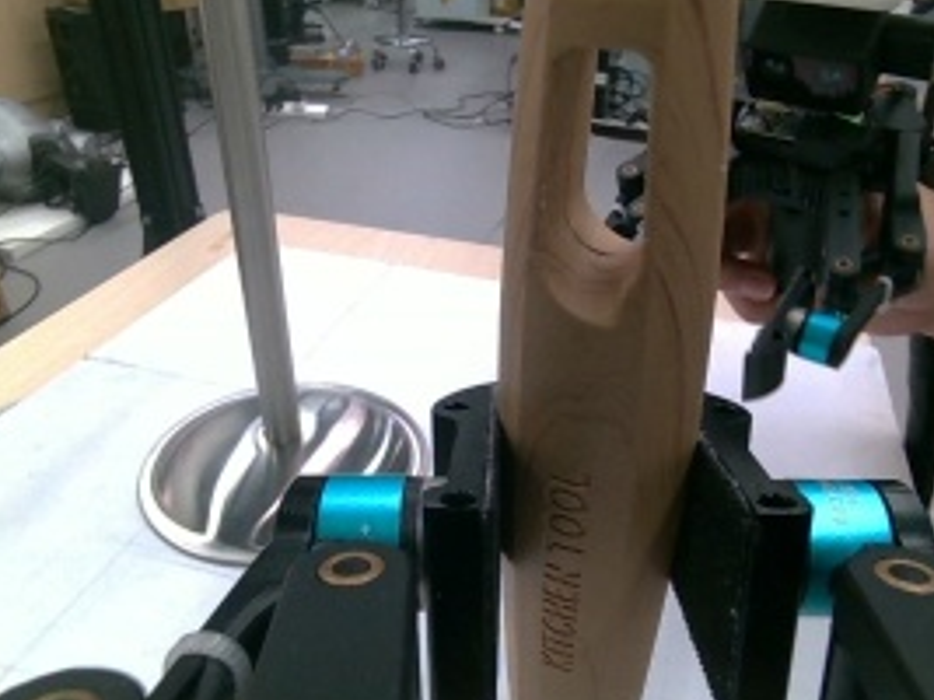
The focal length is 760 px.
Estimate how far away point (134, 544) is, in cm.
35.7
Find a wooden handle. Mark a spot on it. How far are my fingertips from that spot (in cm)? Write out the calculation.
Where the fingertips would meet: at (576, 463), depth ≈ 11.4 cm
Wooden handle: at (606, 299), depth ≈ 8.3 cm
Ahead = object depth - fingertip depth = 8.3 - 11.4 = -3.1 cm
Right of the fingertips ≈ 0.1 cm
Down from the fingertips ≈ -2.0 cm
Straight-line distance = √(ahead² + right² + down²) = √((-3.1)² + 0.1² + (-2.0)²) = 3.7 cm
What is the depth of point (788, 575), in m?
0.076
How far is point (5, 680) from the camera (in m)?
0.296
